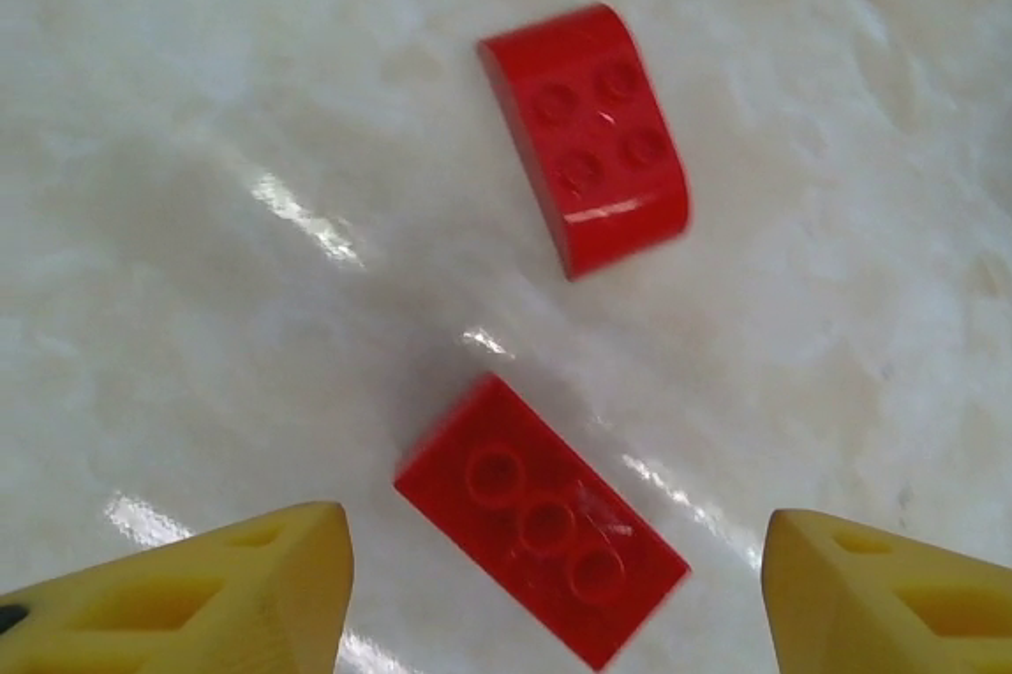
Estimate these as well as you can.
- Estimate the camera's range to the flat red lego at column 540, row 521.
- Roughly 15.3 centimeters.
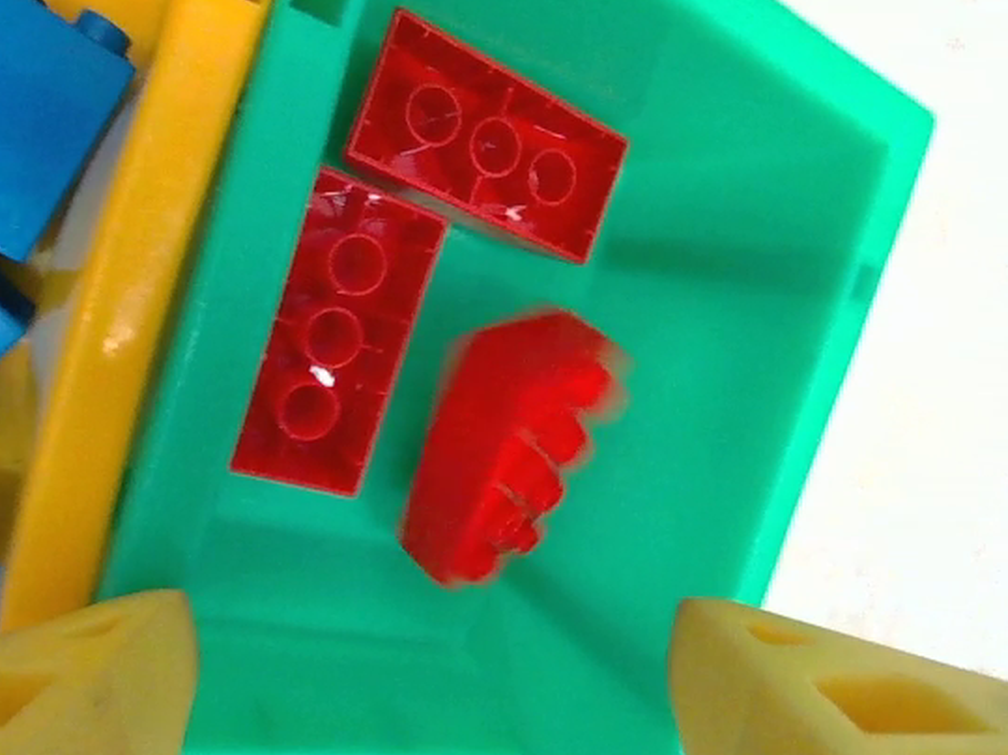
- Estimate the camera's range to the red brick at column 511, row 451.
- Roughly 15.2 centimeters.
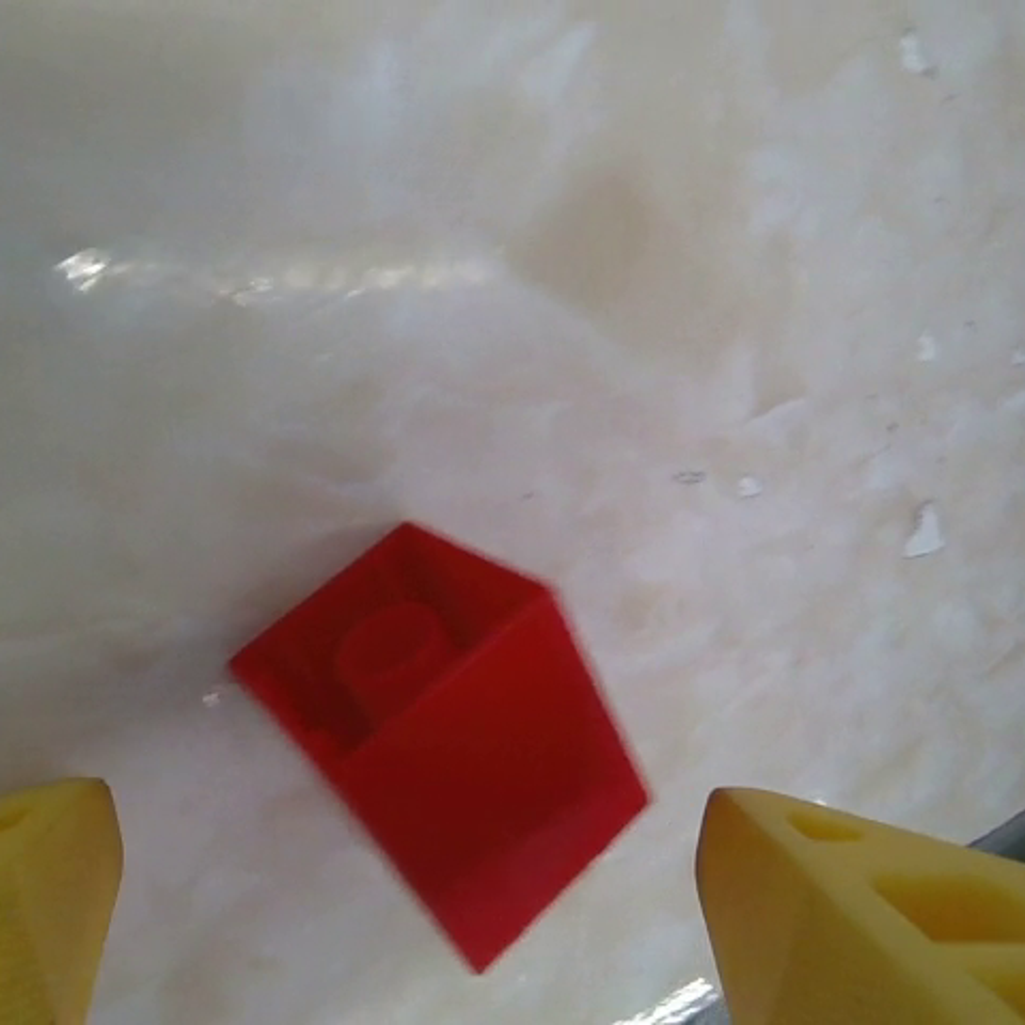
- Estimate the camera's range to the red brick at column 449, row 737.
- Roughly 8.9 centimeters.
